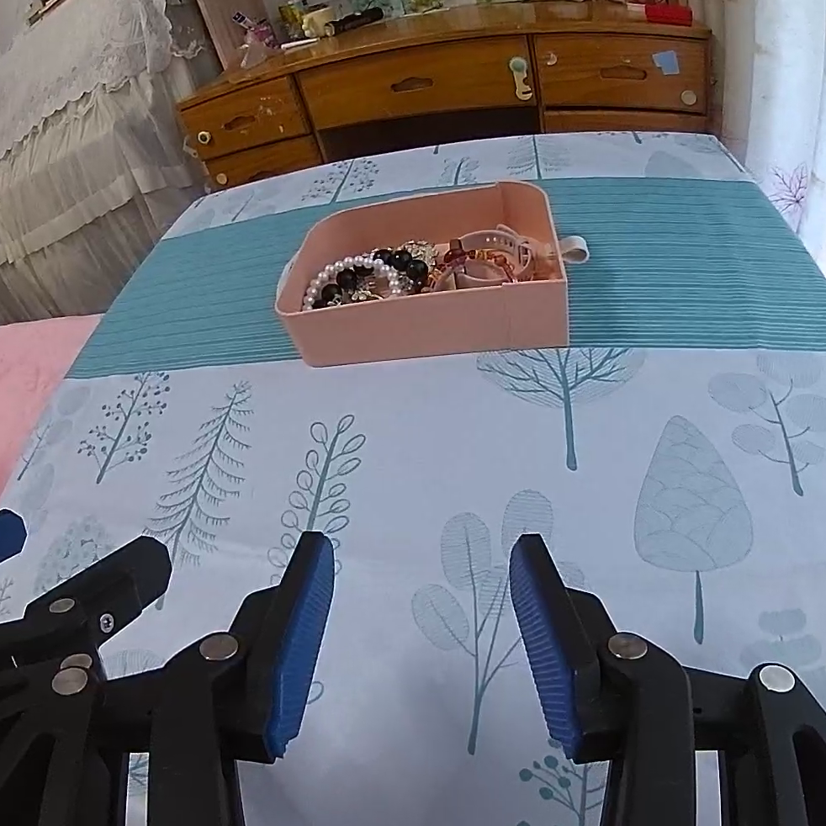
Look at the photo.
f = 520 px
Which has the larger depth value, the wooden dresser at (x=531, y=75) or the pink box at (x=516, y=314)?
The wooden dresser is further.
